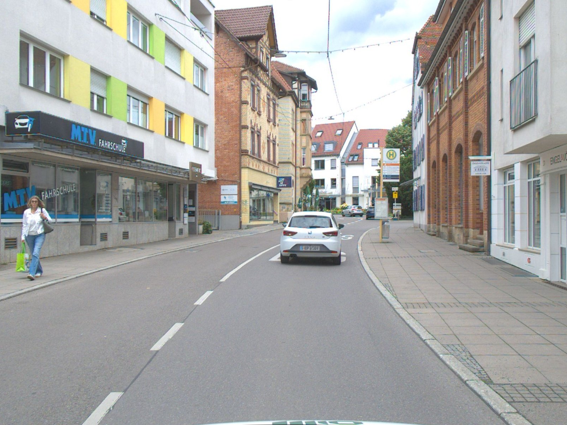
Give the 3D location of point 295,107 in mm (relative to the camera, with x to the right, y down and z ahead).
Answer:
(1211, -10343, 58748)

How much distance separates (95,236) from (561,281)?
14719 millimetres

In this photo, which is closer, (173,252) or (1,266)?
(1,266)

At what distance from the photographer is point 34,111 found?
638 inches

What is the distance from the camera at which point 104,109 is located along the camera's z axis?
20.9 m

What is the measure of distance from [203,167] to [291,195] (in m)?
25.2

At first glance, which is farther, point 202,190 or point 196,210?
point 202,190

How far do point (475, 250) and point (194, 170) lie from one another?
13211 mm

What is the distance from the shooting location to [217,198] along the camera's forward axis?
40.1 meters

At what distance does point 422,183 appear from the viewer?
33.4 m

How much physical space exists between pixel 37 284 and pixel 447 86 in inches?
755

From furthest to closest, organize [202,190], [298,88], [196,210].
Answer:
[298,88] → [202,190] → [196,210]

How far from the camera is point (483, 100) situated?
1862 centimetres

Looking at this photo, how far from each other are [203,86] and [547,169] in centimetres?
2281

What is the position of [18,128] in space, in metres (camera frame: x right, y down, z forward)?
(-6.91, -2.08, 14.94)

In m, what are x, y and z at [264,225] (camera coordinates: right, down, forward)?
(-1.41, 0.93, 42.66)

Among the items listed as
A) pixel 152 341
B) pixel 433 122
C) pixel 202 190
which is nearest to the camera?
pixel 152 341

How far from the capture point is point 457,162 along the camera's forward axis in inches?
925

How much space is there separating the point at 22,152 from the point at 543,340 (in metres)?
13.0

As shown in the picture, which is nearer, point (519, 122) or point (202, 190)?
point (519, 122)

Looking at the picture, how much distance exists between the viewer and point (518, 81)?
1175 cm

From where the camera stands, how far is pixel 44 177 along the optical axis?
2162 cm

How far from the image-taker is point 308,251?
50.2ft
